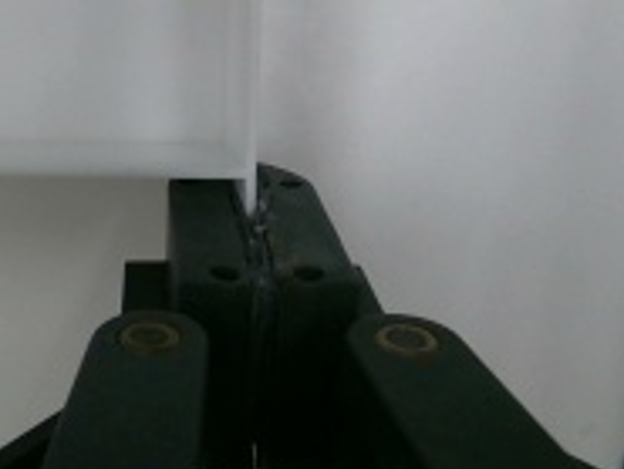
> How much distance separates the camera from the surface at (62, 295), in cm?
The surface at (62, 295) sits about 17.2 cm away.
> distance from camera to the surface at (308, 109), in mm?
Around 175 mm.
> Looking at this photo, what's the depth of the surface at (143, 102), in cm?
It's 16.9 cm away.
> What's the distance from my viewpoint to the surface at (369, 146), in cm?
About 17.9 cm.
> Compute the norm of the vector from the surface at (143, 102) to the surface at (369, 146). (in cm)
Around 5.5 cm.
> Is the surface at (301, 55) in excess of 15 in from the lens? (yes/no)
no
